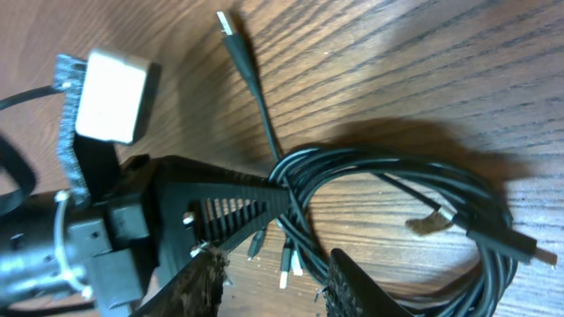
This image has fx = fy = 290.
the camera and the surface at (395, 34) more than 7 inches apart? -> no
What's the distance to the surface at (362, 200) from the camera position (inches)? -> 7 inches
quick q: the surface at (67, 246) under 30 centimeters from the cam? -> yes
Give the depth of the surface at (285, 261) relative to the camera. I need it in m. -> 0.22 meters
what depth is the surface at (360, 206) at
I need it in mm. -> 176 millimeters
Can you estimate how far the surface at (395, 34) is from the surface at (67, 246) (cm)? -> 18 centimeters
